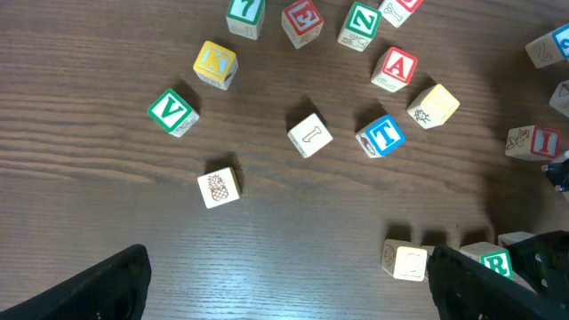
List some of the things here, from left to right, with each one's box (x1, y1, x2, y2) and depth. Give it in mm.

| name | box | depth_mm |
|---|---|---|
| wooden letter block | [148, 89, 199, 138] | 258 |
| wooden letter block | [194, 41, 238, 91] | 263 |
| wooden letter block | [197, 167, 240, 209] | 259 |
| wooden letter block | [282, 0, 324, 49] | 272 |
| wooden letter block | [288, 114, 333, 158] | 268 |
| wooden letter block | [337, 2, 381, 52] | 277 |
| wooden letter block | [356, 115, 405, 158] | 273 |
| wooden letter block | [371, 47, 418, 92] | 277 |
| wooden letter block | [381, 239, 428, 282] | 270 |
| wooden letter block | [407, 84, 460, 129] | 279 |

